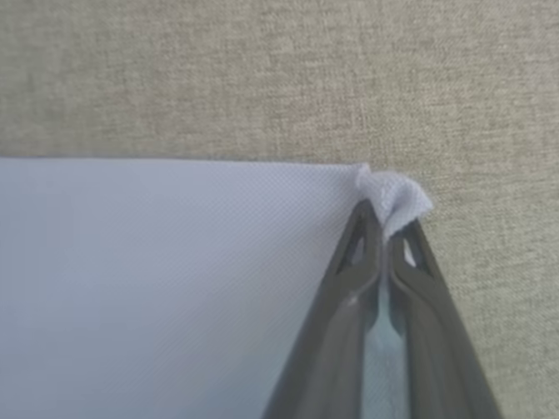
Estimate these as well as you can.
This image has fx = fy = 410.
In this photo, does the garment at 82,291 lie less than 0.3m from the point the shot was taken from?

yes

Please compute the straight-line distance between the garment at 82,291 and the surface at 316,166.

0.068m

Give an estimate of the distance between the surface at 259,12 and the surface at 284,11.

0.007m

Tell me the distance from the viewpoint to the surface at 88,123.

0.121m

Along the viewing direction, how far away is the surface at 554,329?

0.108m

